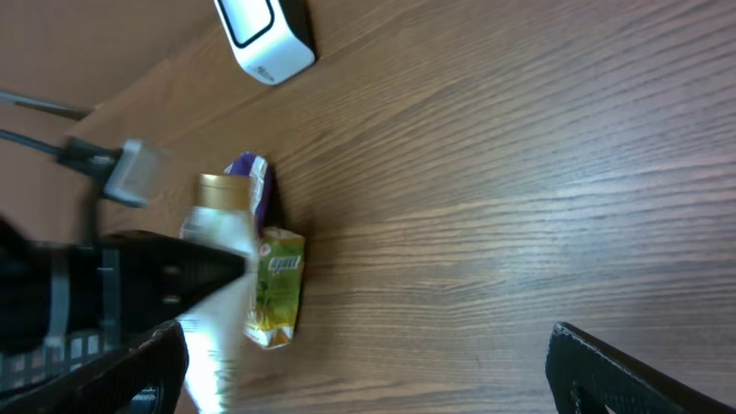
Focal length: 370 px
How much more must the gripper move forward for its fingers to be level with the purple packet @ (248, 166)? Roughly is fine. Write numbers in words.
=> Three hundred seventy-two millimetres
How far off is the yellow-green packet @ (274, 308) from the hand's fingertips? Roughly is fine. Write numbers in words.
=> Three hundred fifty-six millimetres
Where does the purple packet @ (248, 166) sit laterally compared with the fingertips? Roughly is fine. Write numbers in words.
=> Left one hundred forty-seven millimetres
